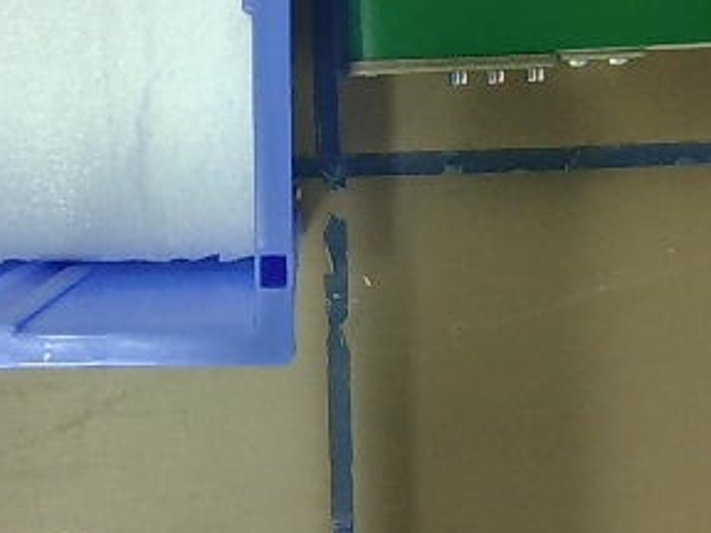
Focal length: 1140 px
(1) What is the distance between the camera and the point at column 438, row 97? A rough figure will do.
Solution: 49 centimetres
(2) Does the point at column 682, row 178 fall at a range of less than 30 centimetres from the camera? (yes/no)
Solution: no
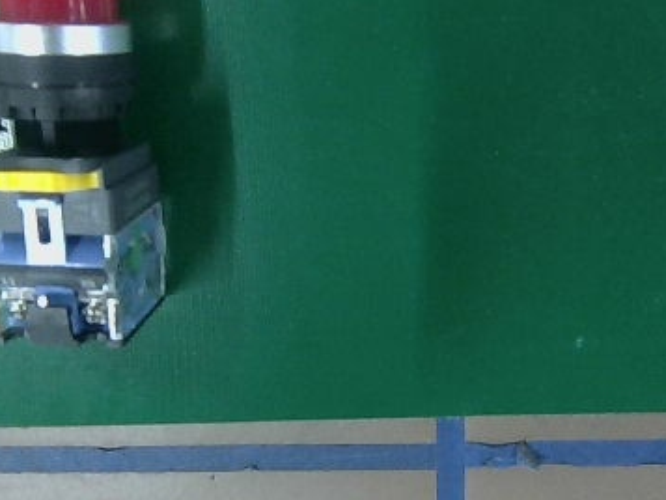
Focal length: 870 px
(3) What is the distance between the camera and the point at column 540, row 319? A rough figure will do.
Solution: 21 centimetres
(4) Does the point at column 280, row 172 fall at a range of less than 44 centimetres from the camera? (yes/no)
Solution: yes
